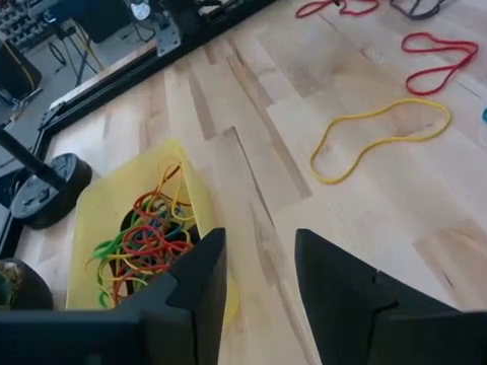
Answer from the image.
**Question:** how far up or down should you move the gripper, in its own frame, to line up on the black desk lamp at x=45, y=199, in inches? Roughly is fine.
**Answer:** 5 in down

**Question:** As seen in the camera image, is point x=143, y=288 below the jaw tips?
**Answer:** yes

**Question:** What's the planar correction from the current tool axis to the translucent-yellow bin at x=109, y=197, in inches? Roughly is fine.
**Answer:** 6 in to the left; 3 in down

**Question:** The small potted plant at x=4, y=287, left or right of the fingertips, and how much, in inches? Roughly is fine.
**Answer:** 8 in to the left

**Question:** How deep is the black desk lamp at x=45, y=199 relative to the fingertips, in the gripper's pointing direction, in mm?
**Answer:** approx. 327 mm

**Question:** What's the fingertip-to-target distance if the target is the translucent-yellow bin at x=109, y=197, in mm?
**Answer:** approx. 296 mm

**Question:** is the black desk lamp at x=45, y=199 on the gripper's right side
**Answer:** no

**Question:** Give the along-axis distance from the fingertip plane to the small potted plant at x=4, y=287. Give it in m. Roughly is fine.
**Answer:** approx. 0.14 m

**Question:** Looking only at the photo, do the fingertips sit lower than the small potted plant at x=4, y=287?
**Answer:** no

